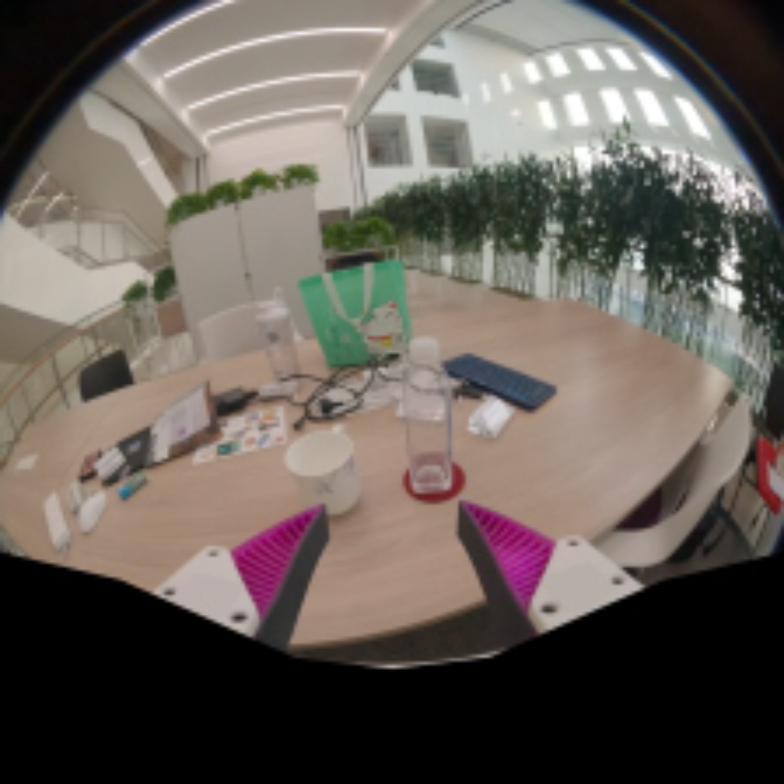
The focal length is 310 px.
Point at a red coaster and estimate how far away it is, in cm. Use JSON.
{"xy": [435, 498], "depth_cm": 40.1}
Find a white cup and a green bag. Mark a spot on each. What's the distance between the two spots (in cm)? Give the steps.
White cup: pixel (323, 470), depth ≈ 36.8 cm
Green bag: pixel (355, 316), depth ≈ 75.9 cm
Gap across the image ≈ 28.8 cm
Depth gap = 75.9 - 36.8 = 39.1 cm
Straight-line distance = √(gap across the image² + depth gap²) = √(28.8² + 39.1²) = 48.6 cm
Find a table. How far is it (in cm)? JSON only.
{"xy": [596, 439], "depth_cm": 45.4}
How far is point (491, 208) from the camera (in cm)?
274.5
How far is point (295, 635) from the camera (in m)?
0.229
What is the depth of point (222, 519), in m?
0.380
